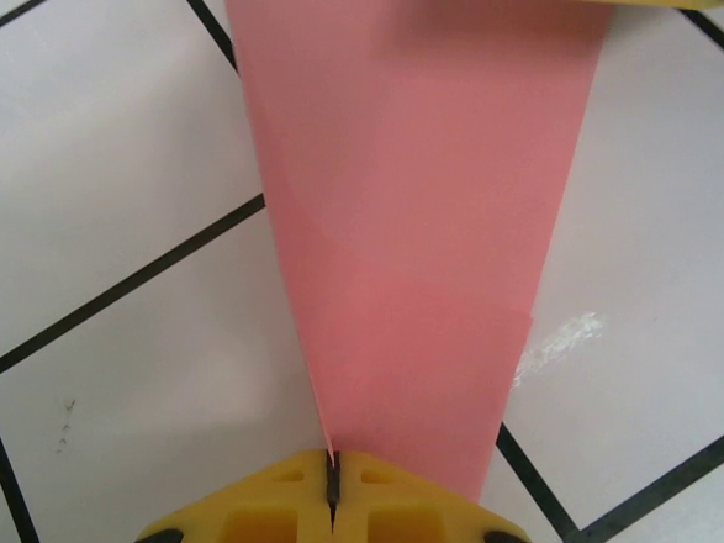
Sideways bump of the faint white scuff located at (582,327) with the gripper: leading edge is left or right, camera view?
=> Right.
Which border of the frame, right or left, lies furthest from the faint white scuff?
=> Left.
